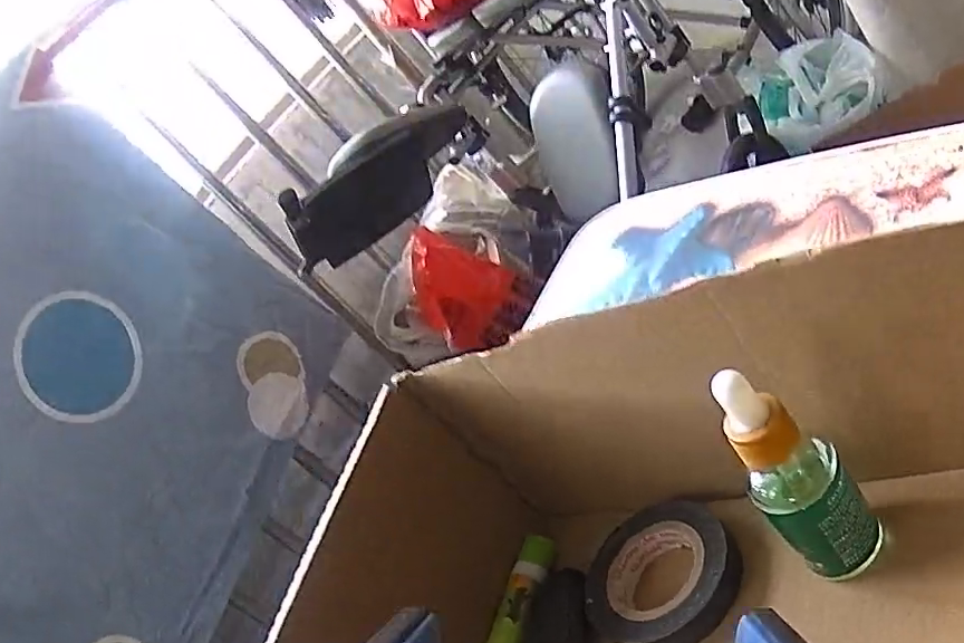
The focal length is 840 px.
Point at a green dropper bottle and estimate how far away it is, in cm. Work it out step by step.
Position in the image: (808, 492)
Edges: (749, 495), (835, 446)
Size in pixels = √((835 − 749)² + (495 − 446)²) = 99 px
Physical size ≈ 3.3 cm
Depth = focal length × physical size / size in pixels = 840 × 3.3 / 99 = 28.0 cm
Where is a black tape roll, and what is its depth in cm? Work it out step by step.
Position in the image: (665, 573)
Edges: (596, 629), (730, 533)
Size in pixels = √((730 − 596)² + (629 − 533)²) = 165 px
Physical size ≈ 6.7 cm
Depth = focal length × physical size / size in pixels = 840 × 6.7 / 165 = 34.1 cm
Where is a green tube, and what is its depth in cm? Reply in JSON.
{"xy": [520, 604], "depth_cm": 37.4}
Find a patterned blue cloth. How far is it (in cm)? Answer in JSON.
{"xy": [16, 375], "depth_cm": 107.6}
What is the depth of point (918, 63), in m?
1.079
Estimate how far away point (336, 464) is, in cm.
157.0
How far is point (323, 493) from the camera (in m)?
1.529
